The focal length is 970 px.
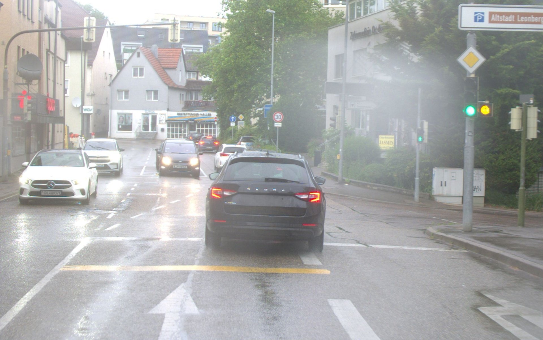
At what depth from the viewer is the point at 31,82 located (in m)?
44.4

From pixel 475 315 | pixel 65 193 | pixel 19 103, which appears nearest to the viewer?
pixel 475 315

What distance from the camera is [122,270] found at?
11.9 metres

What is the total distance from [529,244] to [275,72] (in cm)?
5332

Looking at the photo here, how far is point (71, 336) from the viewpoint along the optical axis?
790 cm

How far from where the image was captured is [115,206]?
24278 millimetres

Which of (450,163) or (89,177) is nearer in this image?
(89,177)

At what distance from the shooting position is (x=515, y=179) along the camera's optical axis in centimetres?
3866

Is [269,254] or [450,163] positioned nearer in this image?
[269,254]

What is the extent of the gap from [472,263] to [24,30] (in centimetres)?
3193

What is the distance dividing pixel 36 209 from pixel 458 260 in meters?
11.8

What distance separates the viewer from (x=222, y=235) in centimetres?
1333

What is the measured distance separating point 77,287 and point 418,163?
3074 cm

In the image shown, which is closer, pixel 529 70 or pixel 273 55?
pixel 529 70

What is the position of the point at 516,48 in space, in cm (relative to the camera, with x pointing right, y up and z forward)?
(921, 436, 3618)

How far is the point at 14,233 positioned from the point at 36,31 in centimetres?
3079

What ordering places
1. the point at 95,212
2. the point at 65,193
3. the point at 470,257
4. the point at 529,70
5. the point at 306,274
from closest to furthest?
the point at 306,274
the point at 470,257
the point at 95,212
the point at 65,193
the point at 529,70

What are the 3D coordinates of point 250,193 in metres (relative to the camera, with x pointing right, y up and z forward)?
(-0.26, -0.37, 13.22)

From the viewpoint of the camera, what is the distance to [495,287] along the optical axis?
37.7ft

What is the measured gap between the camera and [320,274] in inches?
474

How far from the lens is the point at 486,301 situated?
33.7 ft

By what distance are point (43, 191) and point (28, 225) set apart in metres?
7.01

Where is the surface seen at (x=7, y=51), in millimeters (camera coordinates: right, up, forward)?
(-11123, 4818, 41060)
